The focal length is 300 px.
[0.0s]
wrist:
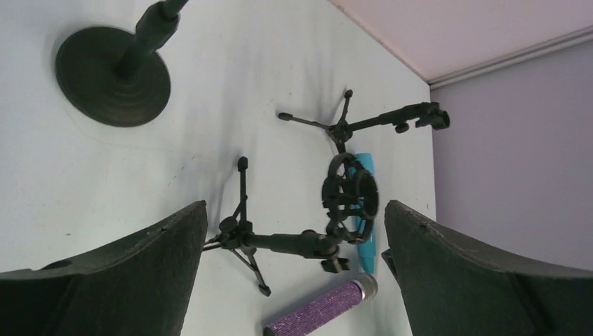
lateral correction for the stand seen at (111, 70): left
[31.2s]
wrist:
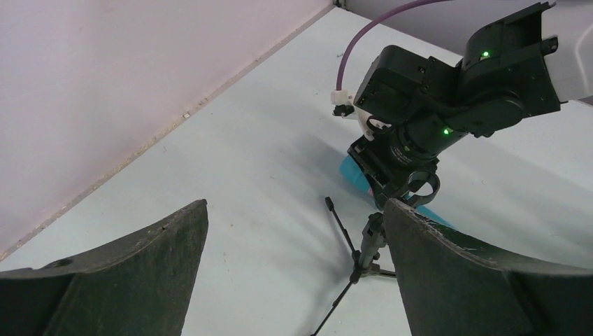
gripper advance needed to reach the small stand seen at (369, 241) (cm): 5.4
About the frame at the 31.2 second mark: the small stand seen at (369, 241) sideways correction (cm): right: 7.2
